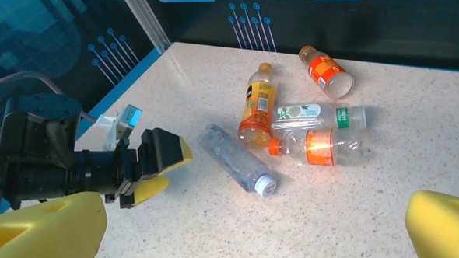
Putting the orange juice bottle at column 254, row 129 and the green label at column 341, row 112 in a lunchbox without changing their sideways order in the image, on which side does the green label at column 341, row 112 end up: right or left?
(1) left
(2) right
(2) right
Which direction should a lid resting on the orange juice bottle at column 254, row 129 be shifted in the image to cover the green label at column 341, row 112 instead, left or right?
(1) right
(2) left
(1) right
